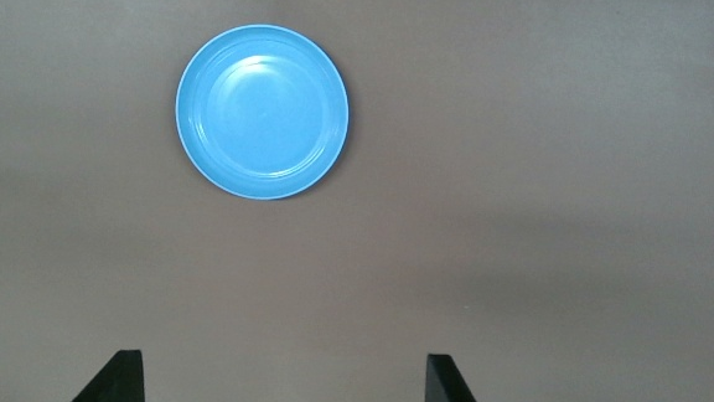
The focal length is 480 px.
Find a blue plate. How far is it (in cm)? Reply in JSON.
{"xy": [260, 93], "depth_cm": 56.0}
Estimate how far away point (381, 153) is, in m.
0.57
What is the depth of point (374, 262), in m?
0.60
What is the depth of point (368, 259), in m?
0.60
